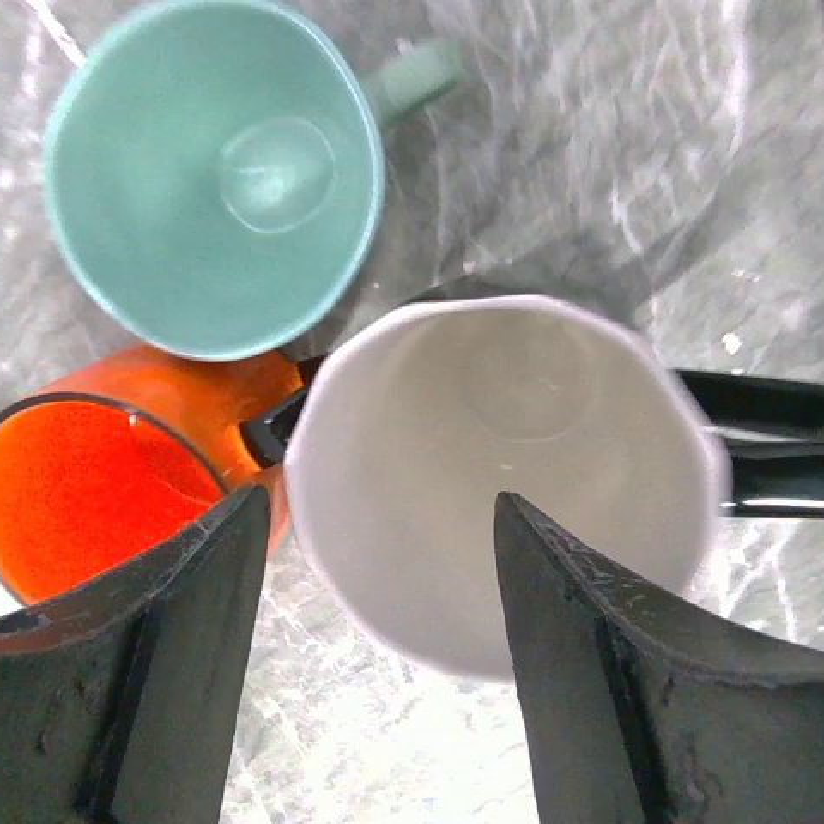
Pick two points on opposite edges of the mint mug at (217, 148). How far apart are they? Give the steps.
Real size ≈ 8.4 cm
Edges: (75, 74), (373, 231)
Size in the image = √((373 − 75)² + (231 − 74)²) = 337 px
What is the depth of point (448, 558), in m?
0.18
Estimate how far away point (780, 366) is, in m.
0.22
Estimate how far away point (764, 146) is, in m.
0.20
